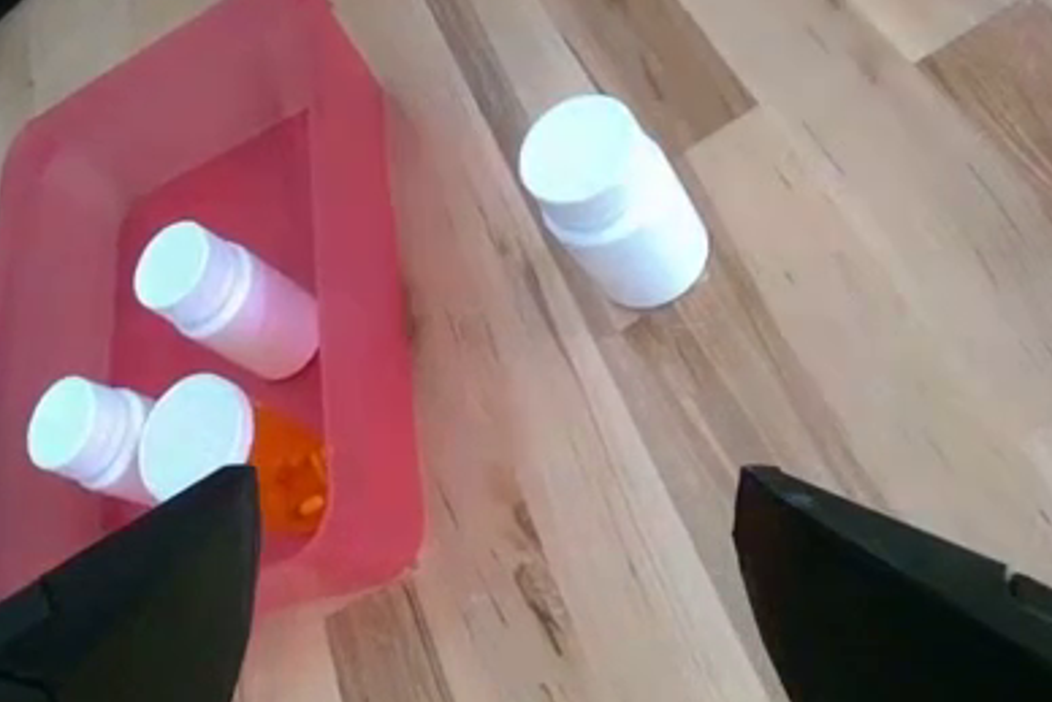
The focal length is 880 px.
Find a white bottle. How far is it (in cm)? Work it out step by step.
Position in the image: (603, 182)
Opposite edges: (564, 244), (667, 160)
Apparent size = sqrt((667 - 564)^2 + (244 - 160)^2) = 133 px
Physical size ≈ 3.8 cm
Depth = focal length * physical size / apparent size = 880 * 3.8 / 133 = 25.1 cm
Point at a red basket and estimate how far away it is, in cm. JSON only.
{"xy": [223, 134], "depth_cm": 44.1}
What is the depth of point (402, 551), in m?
0.30
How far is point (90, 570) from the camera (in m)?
0.08
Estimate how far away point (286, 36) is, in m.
0.39
